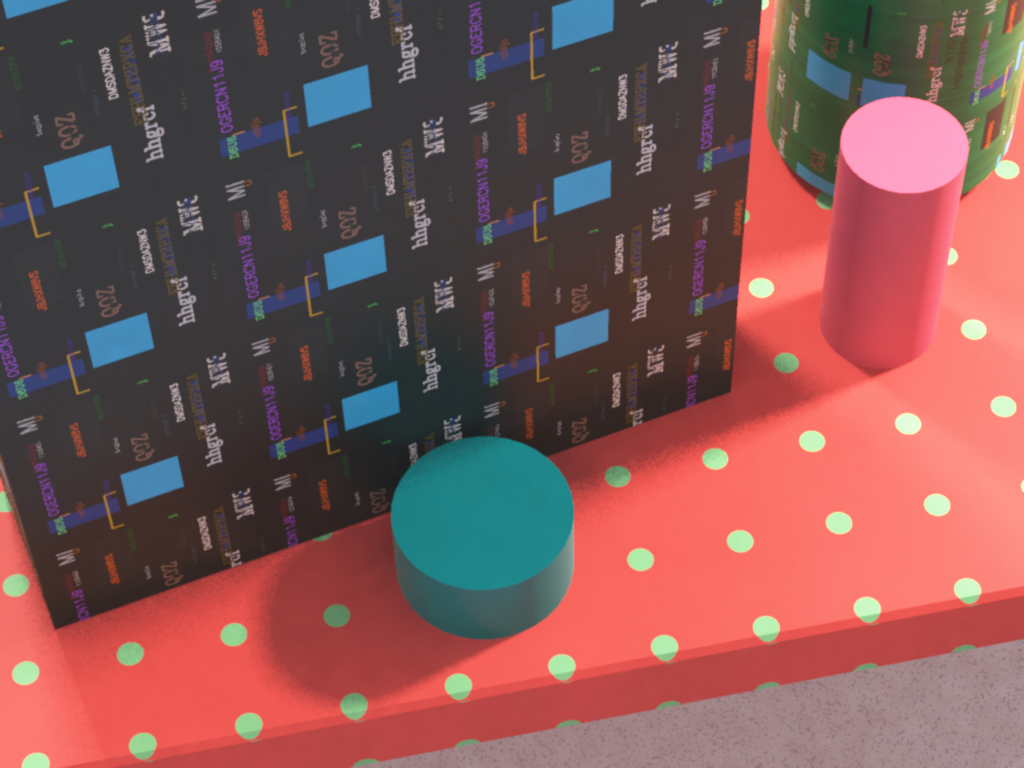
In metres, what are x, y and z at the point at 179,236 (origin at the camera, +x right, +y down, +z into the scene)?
(-0.082, -0.036, 0.652)

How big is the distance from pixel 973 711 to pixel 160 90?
1.015m

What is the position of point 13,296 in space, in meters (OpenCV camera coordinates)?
(-0.121, -0.021, 0.644)

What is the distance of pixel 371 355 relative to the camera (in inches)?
28.36

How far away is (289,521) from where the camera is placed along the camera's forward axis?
767mm

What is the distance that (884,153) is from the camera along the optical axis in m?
0.753

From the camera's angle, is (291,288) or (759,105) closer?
(291,288)

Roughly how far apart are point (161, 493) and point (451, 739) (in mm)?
113

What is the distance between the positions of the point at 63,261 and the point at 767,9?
1.113ft

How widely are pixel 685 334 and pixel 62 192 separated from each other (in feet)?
0.717

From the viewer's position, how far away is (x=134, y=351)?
2.228 ft

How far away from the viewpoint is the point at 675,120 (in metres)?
0.693

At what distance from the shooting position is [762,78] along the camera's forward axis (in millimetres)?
883

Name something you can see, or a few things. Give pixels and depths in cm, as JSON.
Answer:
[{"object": "cylinder", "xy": [483, 537], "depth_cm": 74.7}]

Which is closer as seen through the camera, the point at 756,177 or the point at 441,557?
the point at 441,557

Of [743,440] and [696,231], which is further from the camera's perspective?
[743,440]

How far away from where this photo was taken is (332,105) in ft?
2.089

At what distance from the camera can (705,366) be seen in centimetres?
79.0
